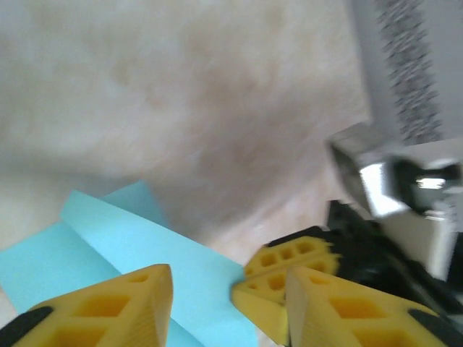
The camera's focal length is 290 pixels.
The blue paper at (132, 242) sits 77 millimetres from the gripper's fingertips.
